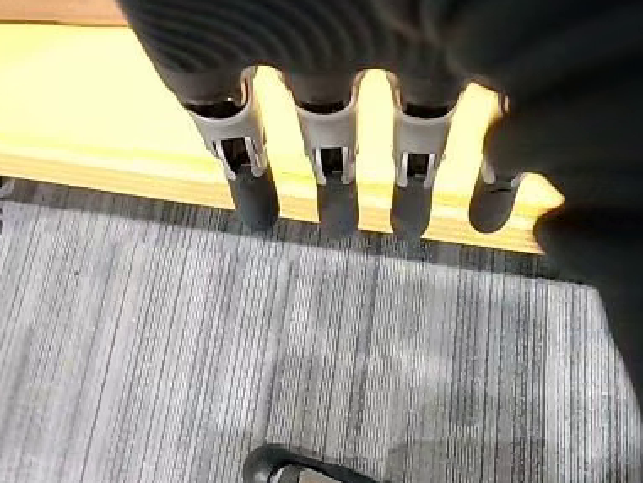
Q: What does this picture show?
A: It shows a black and grey robot hand pointing its fingers down past the edge of a bright yellowish surface, with a striped grey floor below.
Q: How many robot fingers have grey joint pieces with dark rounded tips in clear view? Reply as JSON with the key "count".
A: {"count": 4}
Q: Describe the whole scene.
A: A dark robot hand with grey finger joints reaches in from the top of the picture, over a brightly lit, yellowish wooden surface. Below the edge of that surface is a grey, streaky striped floor. Part of a dark, rounded object shows at the bottom edge.
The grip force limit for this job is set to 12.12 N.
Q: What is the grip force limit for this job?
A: The grip force limit is 12.12 N.
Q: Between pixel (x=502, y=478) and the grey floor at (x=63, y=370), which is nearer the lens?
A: pixel (x=502, y=478)
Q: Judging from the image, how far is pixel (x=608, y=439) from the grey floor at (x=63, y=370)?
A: 0.644 m
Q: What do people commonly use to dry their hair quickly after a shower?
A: A hair dryer
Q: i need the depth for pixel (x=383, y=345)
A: 0.598 m
